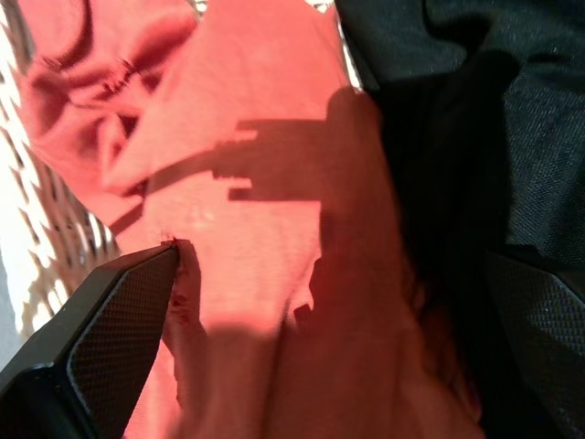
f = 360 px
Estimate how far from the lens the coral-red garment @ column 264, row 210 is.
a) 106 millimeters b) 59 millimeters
a
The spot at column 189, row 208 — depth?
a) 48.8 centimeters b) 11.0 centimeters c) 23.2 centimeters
b
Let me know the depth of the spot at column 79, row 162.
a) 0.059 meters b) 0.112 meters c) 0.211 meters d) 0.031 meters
b
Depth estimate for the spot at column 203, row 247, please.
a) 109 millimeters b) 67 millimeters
a
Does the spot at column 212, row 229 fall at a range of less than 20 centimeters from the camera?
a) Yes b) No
a
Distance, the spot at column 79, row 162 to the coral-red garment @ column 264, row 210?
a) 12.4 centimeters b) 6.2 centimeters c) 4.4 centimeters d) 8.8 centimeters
b
